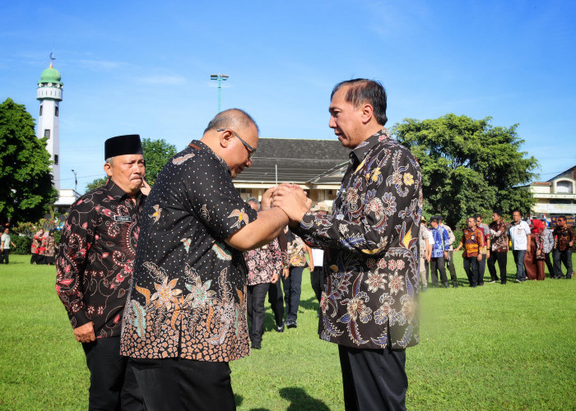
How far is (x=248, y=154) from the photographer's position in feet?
9.18

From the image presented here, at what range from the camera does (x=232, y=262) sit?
256 cm

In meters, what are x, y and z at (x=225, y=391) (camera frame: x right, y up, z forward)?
(-0.32, -0.95, 2.52)

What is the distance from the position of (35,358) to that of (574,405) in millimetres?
7102

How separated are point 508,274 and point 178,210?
20330 mm

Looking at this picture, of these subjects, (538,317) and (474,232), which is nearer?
(538,317)

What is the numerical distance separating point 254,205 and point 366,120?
23.6 ft

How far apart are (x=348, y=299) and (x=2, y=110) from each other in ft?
171

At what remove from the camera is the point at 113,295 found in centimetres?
369

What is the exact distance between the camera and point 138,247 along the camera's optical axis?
8.54 ft

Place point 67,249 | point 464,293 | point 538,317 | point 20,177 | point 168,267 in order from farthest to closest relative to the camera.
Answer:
point 20,177
point 464,293
point 538,317
point 67,249
point 168,267

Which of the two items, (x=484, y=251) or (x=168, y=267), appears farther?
(x=484, y=251)

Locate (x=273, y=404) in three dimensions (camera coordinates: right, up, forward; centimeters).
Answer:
(-15, -213, 533)

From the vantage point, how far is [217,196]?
2.44 metres

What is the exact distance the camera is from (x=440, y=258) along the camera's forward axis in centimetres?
1680

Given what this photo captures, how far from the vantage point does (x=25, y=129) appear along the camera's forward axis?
47.0 m

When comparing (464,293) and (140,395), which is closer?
(140,395)

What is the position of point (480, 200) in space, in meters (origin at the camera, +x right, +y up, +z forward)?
(19.33, 0.46, 50.06)

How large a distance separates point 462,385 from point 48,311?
990 cm

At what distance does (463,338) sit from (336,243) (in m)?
6.42

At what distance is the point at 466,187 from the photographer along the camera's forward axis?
4947 cm

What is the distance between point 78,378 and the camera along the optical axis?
642cm

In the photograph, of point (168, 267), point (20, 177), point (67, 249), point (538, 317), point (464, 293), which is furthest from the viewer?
point (20, 177)
